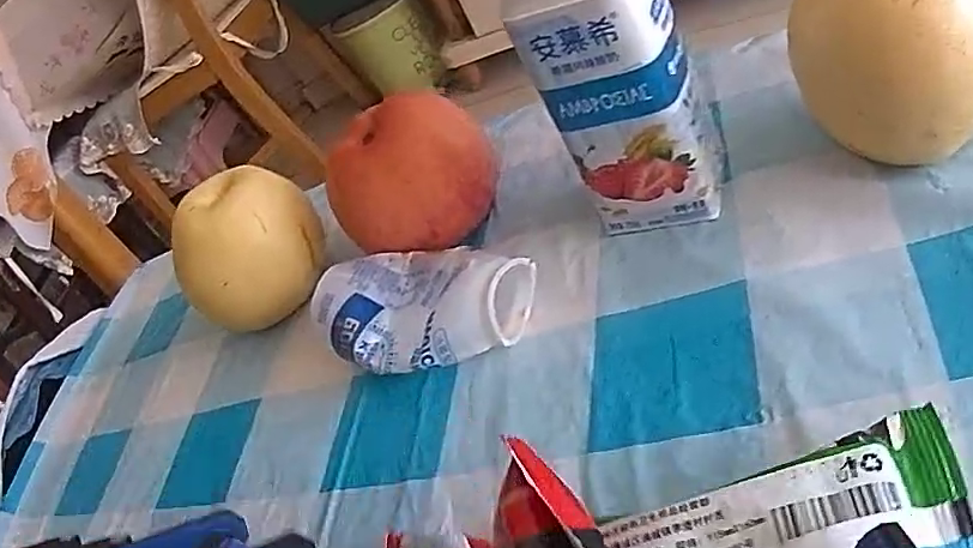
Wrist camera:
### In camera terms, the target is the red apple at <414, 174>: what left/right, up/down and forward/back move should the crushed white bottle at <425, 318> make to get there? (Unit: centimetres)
1.0 centimetres to the left, then 6.1 centimetres up, then 2.2 centimetres forward

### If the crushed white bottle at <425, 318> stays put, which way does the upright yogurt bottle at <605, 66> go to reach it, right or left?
Left

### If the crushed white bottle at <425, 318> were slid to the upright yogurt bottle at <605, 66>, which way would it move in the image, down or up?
Up

